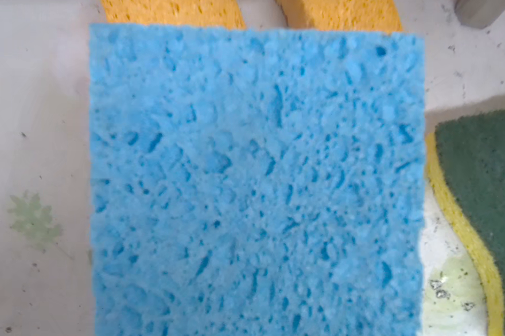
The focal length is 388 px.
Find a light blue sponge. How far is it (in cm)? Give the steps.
Position in the image: (255, 208)
Edge pixels: (93, 293), (421, 293)
Size in the image = 421 - 93 = 328 px
Physical size ~ 7.1 cm
Depth = focal length * physical size / size in the image = 388 * 7.1 / 328 = 8.4 cm
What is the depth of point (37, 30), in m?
0.233
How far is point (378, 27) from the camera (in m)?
0.205
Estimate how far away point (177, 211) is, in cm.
8.3
